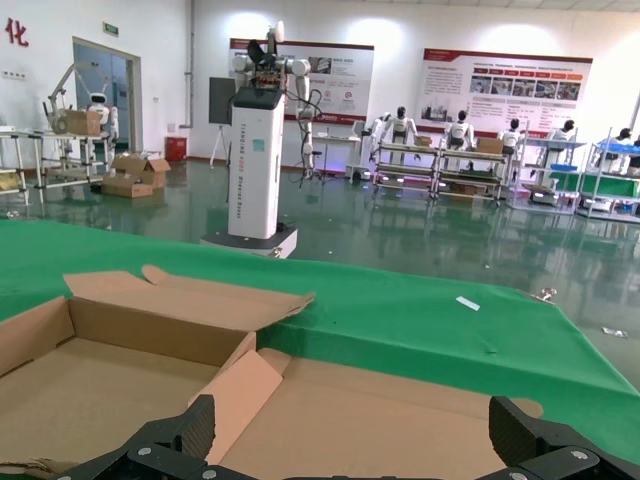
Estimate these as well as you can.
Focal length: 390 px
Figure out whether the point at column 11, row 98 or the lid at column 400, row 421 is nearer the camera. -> The lid at column 400, row 421
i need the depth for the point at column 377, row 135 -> 602 centimeters
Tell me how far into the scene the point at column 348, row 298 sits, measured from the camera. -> 66 centimeters
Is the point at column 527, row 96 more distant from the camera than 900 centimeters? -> Nope
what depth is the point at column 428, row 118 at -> 631 centimeters
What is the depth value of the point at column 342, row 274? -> 76 centimeters
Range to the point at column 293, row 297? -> 64 centimeters
